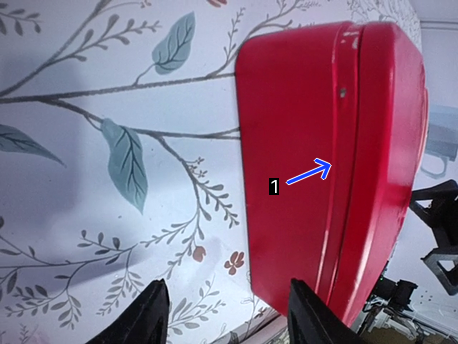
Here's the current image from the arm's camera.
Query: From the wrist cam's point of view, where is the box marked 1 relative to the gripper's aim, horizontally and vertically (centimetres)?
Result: 3.8cm to the right / 5.1cm up
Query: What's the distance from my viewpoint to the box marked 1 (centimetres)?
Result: 8.7cm
